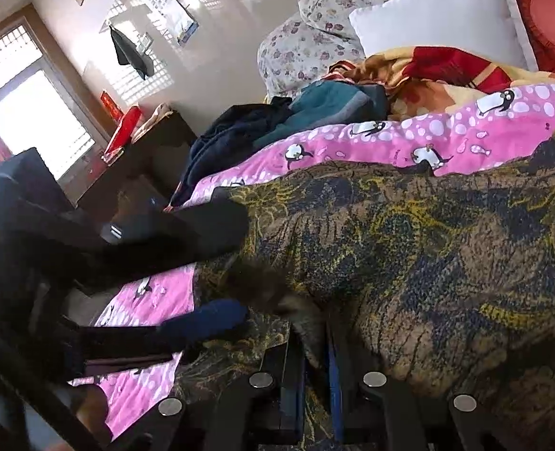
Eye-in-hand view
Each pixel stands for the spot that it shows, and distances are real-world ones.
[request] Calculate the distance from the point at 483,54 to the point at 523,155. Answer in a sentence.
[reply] As the crow flies, the point at 483,54 to the point at 523,155 is 0.357 m.
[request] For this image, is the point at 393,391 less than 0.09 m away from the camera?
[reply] Yes.
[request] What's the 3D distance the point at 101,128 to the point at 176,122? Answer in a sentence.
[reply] Going straight from the point at 101,128 to the point at 176,122 covers 0.926 m.
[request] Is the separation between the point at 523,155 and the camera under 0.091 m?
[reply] No.
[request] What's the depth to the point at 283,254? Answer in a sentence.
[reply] By my estimate, the point at 283,254 is 0.176 m from the camera.
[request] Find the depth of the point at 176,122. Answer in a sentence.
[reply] The estimated depth of the point at 176,122 from the camera is 1.683 m.
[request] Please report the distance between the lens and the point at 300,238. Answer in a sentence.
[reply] In camera coordinates, the point at 300,238 has a depth of 0.173 m.
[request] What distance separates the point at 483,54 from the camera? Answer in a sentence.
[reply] Seen from the camera, the point at 483,54 lies at a depth of 0.371 m.
